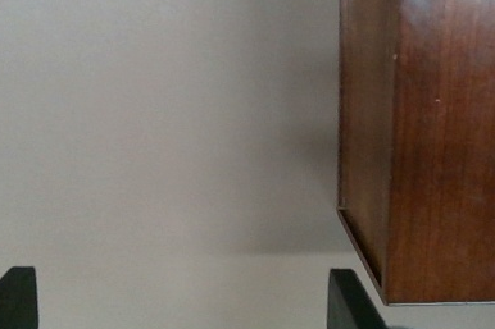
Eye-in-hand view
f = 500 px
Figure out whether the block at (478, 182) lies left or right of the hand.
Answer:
To bring the tool in line with the block, nudge it right.
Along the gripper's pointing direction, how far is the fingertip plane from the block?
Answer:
Only counting the approach direction, the block is forward of the fingertip plane by 26.4cm.
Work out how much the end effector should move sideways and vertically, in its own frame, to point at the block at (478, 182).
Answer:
Aligning the claw with the block at (478, 182) in the gripper's own frame takes 24.1cm right and 2.6cm down.
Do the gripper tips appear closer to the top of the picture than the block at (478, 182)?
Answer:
No.
